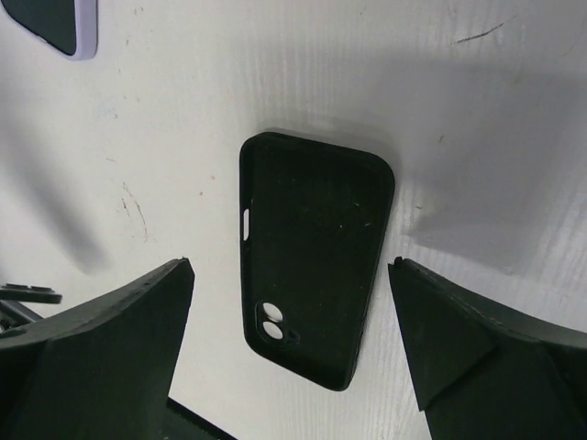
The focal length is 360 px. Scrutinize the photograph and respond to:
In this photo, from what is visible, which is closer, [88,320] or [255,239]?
[88,320]

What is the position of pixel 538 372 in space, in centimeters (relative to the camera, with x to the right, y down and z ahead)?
(4.2, 2.6, 6.0)

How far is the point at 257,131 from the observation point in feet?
0.580

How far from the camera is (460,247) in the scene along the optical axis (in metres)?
0.150

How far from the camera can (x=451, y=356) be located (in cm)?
9.3

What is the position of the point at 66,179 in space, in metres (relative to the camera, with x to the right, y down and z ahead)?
(-0.188, -0.036, 0.291)

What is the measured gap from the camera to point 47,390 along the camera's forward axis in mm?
62

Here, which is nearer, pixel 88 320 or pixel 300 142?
pixel 88 320

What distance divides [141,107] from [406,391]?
8.90 inches

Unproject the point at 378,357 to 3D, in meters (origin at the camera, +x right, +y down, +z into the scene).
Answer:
(0.047, 0.076, 0.201)

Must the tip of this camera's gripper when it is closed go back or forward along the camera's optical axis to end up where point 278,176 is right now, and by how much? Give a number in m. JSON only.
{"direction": "forward", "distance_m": 0.026}

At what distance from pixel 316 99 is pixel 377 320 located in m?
0.116

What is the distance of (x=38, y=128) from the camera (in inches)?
11.03

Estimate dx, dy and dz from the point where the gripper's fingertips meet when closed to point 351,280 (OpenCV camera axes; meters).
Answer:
(0.030, 0.011, 0.031)

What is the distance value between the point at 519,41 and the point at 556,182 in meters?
0.049

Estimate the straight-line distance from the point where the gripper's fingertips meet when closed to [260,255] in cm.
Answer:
6.0

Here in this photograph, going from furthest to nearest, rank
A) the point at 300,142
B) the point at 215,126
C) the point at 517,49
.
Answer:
the point at 215,126
the point at 300,142
the point at 517,49

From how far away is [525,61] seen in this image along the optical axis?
0.372 feet

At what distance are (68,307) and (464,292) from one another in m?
0.457

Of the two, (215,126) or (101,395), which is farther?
(215,126)

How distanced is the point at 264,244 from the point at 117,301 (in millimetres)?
111

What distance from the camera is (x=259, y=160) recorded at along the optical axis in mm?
177

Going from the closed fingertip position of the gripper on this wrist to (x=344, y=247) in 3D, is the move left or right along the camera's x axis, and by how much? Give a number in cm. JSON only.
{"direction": "right", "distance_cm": 2.6}

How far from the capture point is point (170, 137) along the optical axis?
21.0 centimetres

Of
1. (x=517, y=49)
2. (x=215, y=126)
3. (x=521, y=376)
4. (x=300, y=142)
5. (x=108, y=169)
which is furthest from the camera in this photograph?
(x=108, y=169)

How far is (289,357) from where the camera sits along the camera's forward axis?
0.236 metres

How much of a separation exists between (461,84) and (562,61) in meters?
0.028
